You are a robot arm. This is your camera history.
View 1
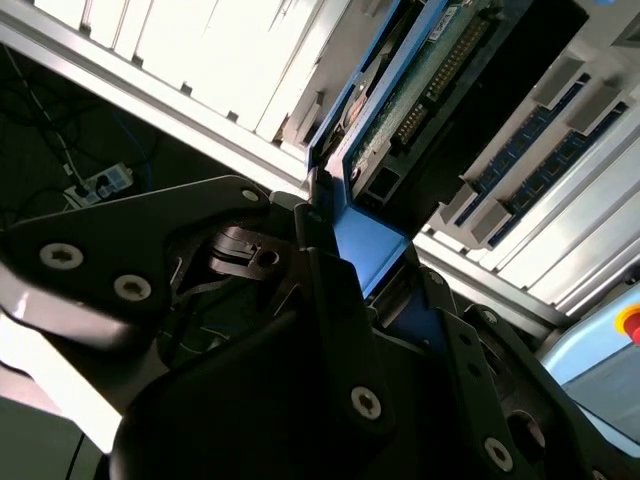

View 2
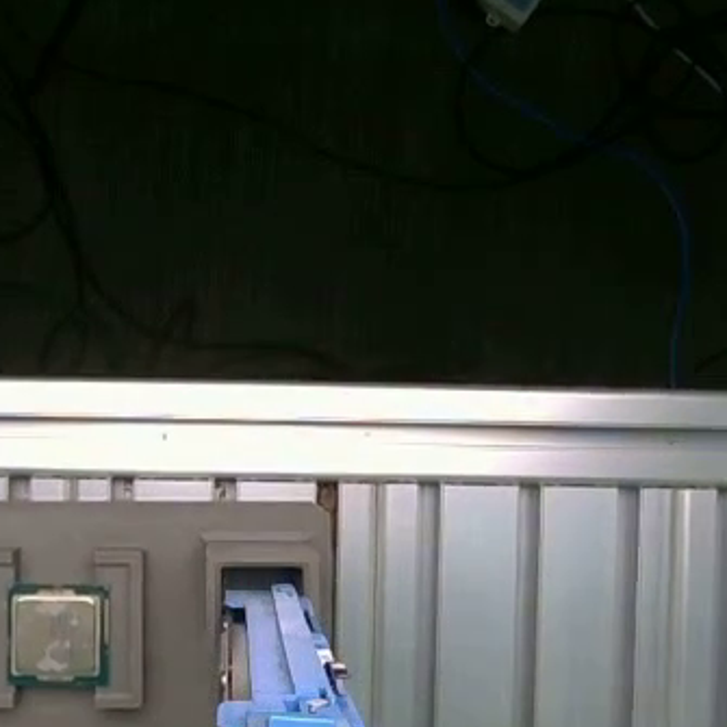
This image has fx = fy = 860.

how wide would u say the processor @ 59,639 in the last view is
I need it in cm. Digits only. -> 3.6
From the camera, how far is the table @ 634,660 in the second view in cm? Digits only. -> 33.9
